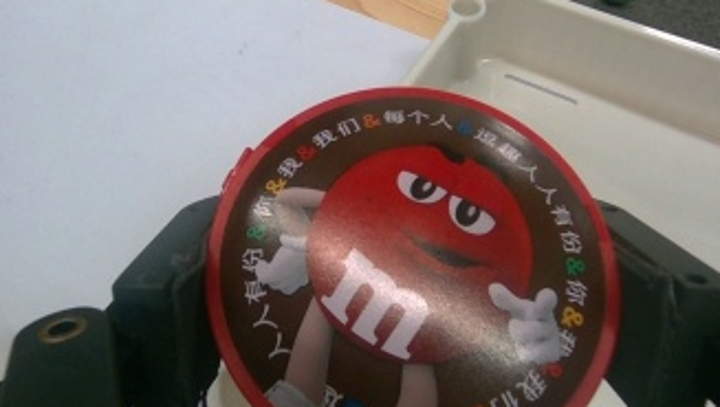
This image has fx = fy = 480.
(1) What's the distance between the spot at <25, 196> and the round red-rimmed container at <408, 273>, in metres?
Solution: Around 0.21 metres, point to point.
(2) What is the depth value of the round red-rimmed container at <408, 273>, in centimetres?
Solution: Estimated at 7 centimetres.
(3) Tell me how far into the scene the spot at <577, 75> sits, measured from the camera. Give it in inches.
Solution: 9 inches, roughly.
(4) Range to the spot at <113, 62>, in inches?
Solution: Maybe 10 inches.
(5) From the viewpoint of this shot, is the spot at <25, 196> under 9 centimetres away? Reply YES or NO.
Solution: NO
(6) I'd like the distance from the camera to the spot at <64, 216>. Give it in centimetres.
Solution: The depth is 21 centimetres.
